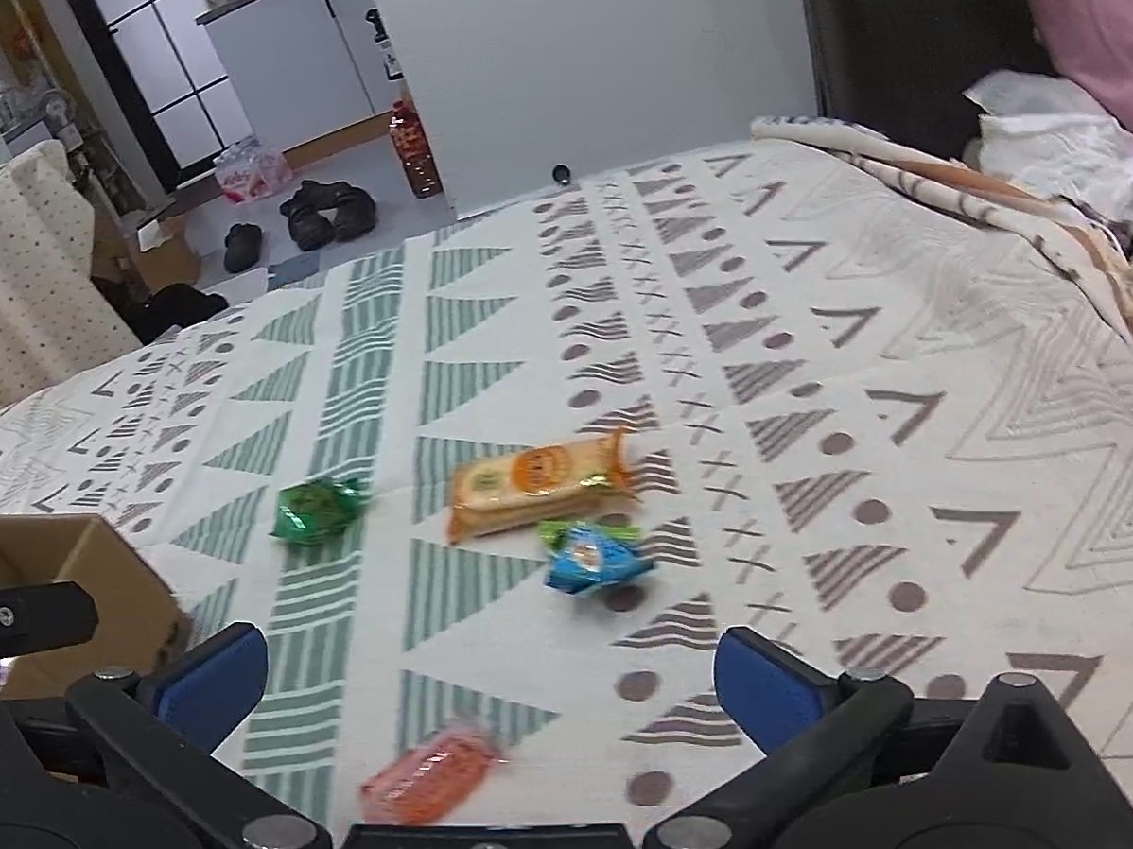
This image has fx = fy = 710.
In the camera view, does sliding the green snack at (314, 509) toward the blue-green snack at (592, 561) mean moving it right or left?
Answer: Right.
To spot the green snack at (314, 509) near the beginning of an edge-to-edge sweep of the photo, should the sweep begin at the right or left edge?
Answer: Left.
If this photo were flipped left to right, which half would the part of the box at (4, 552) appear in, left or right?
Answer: Right.
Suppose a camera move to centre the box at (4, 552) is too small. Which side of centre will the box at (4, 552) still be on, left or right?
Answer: Left.
